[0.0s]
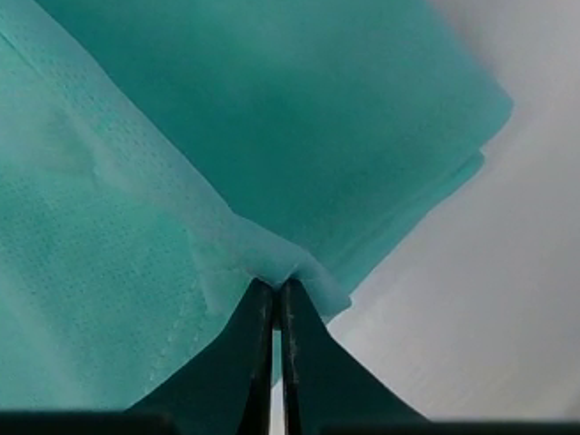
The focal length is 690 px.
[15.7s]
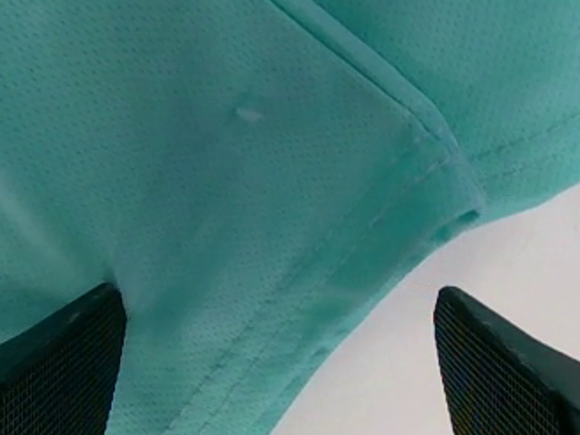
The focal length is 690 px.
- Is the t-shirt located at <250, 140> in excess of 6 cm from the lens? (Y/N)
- Y
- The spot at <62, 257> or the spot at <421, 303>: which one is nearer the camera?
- Looks like the spot at <62, 257>.
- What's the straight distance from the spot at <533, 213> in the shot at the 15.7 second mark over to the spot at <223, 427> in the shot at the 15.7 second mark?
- Close to 9.3 cm.
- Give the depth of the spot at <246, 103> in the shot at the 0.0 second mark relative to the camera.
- Estimated at 18.6 cm.
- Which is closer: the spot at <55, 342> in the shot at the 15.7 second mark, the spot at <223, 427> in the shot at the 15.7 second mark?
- The spot at <55, 342> in the shot at the 15.7 second mark is closer.
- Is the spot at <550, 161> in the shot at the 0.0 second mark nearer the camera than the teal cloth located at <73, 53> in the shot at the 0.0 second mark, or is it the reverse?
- The teal cloth located at <73, 53> in the shot at the 0.0 second mark is the nearer one.
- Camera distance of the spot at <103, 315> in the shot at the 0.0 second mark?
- It's roughly 18.9 cm from the lens.
